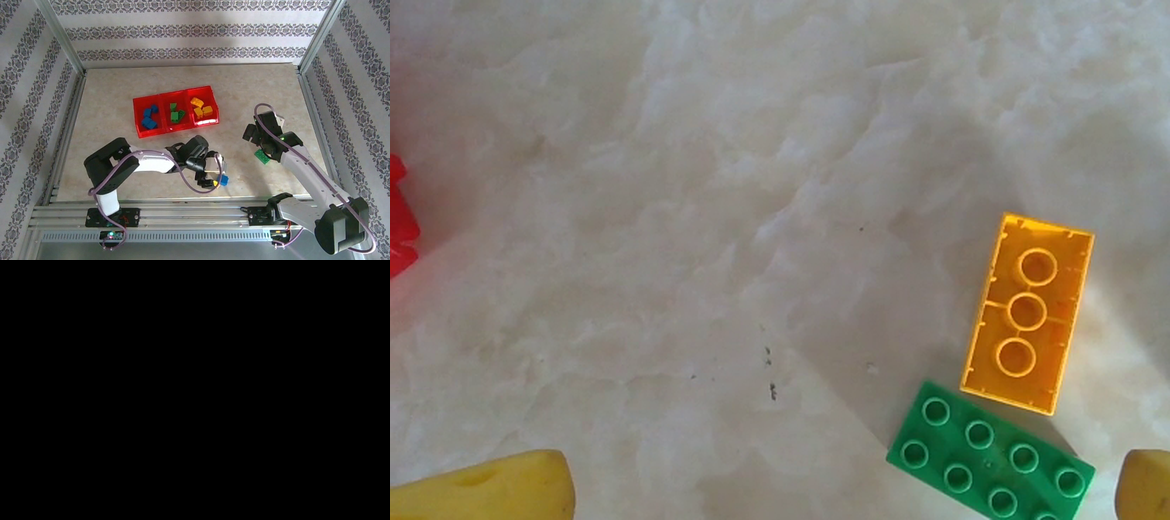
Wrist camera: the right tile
**Question for the scene: gripper goes 4.9 cm ahead in its facing direction — is the orange brick at (1026, 312) still beyond it?
Options: No | Yes**
Yes

**Looking at the gripper, is the orange brick at (1026, 312) off to its left or its right?
Options: left | right**
right

**Up-down offset from the TCP line to the green brick at (991, 484), per the wrist camera?
Options: up 7.4 cm | down 7.4 cm**
down 7.4 cm

